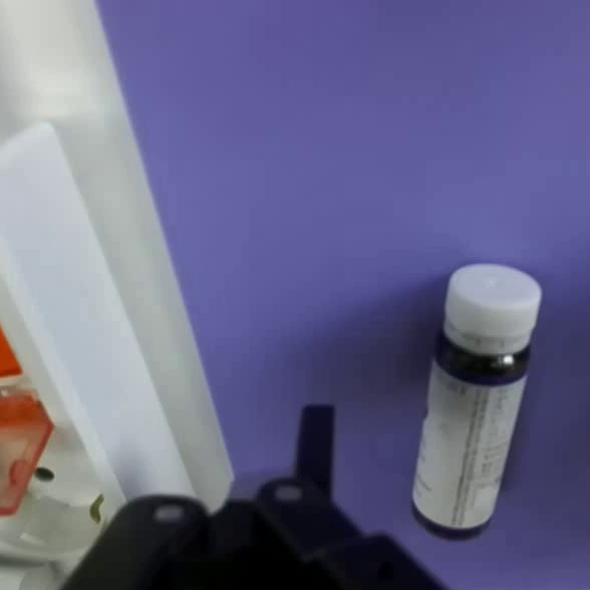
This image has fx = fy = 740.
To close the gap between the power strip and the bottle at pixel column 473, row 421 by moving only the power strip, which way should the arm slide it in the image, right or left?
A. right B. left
A. right
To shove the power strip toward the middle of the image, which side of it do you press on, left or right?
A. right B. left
B. left
